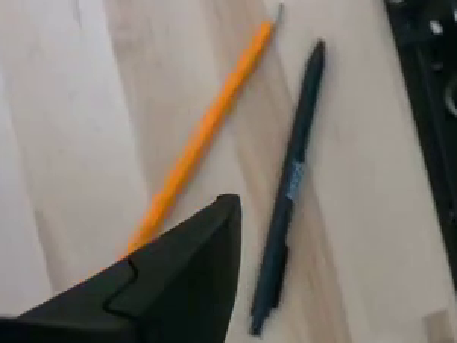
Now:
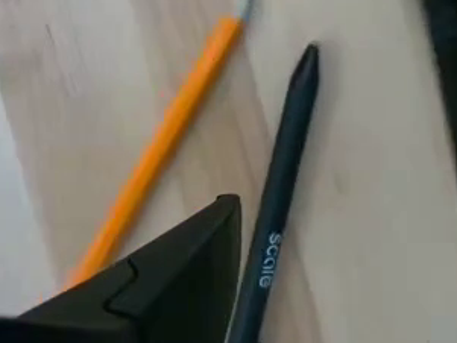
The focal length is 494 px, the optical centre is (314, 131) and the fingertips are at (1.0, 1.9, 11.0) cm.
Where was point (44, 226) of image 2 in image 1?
[141, 160]
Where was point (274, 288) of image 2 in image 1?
[296, 206]
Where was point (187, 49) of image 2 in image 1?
[239, 43]
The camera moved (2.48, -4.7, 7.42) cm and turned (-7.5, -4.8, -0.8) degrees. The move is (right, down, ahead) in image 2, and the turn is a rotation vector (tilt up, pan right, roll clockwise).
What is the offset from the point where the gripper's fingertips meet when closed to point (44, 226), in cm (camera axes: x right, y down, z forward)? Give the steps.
Match in image 1: (141, 160)
Lens distortion: small
With the camera's turn undone = (141, 160) rotated by (7.5, 4.8, 0.8) degrees = (186, 93)
Shift in x = 186 − 44 = 142 px
Pixels from centre = 186 − 314 = -128 px
Depth = (focal length × move right − pixels from centre × move ahead) ÷ shift = (494 × 2.48 − (-128) × 7.42) ÷ 142 = (1225.12 − (-949.76)) ÷ 142 = 2174.88 ÷ 142 = 15.3 cm
Right of the camera = (x − centre x) × depth ÷ focal length = (44 − 314) × 15.3 ÷ 494 = -8.4 cm
Down from the camera = (y − centre y) × depth ÷ focal length = (226 − 131) × 15.3 ÷ 494 = 2.9 cm
From the fingertips = (right, down, depth) − fingertips = (-8.4, 2.9, 15.3) − (1.0, 1.9, 11.0) = (-9.4, 1.0, 4.3) cm
Between the fingers? no
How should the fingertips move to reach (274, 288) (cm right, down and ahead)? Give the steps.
Match in image 1: (296, 206)
Lens distortion: small
With the camera's turn undone = (296, 206) rotated by (7.5, 4.8, 0.8) degrees = (337, 141)
Shift in y = 141 − 288 = -147 px
Pixels from centre = 141 − 131 = 10 px
Depth = (focal length × move down − pixels from centre × move ahead) ÷ shift = (494 × (-4.7) − 10 × 7.42) ÷ (-147) = (-2321.8 − 74.2) ÷ (-147) = -2396 ÷ (-147) = 16.3 cm
Right of the camera = (x − centre x) × depth ÷ focal length = (274 − 314) × 16.3 ÷ 494 = -1.3 cm
Down from the camera = (y − centre y) × depth ÷ focal length = (288 − 131) × 16.3 ÷ 494 = 5.2 cm
From the fingertips = (right, down, depth) − fingertips = (-1.3, 5.2, 16.3) − (1.0, 1.9, 11.0) = (-2.3, 3.3, 5.3) cm
Between the fingers? no
